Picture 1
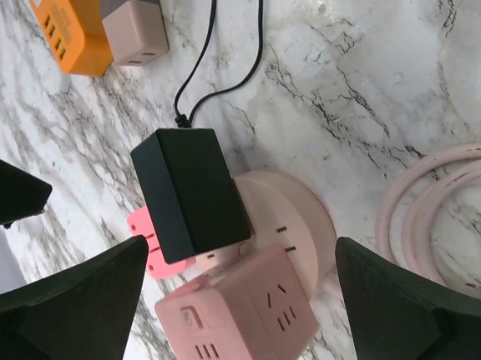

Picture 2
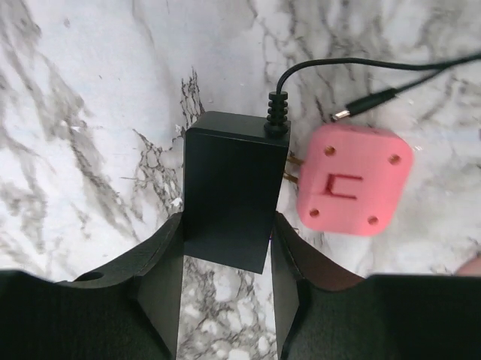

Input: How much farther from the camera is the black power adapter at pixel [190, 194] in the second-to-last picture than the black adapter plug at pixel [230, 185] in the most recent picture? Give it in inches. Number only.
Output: 1.6
